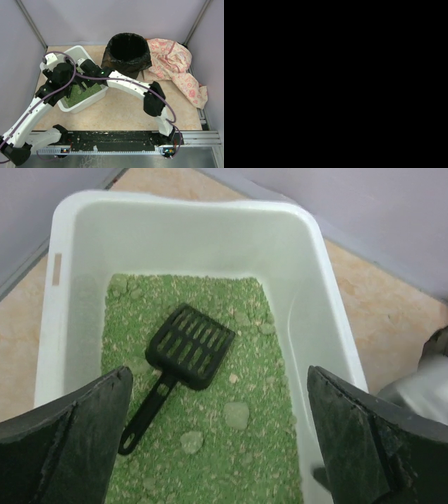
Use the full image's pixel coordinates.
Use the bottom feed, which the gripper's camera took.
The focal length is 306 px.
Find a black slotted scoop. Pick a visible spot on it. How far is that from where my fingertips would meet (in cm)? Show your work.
Where the fingertips would meet: pixel (218, 374), depth ≈ 14.9 cm
Black slotted scoop: pixel (186, 351), depth ≈ 41.3 cm
Forward = object depth − fingertip depth = 41.3 − 14.9 = 26.4 cm
Right of the fingertips ≈ -4.4 cm
Down from the fingertips ≈ 0.4 cm
Distance = √(forward² + right² + down²) = √(26.4² + (-4.4)² + 0.4²) = 26.8 cm
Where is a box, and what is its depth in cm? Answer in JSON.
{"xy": [197, 207], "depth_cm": 37.5}
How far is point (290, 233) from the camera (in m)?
0.415
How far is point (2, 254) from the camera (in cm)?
44.7
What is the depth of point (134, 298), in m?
0.453
